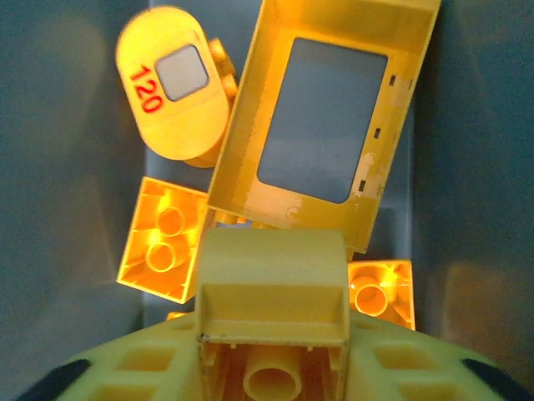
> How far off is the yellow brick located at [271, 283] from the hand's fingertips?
The gap is 3.3 centimeters.
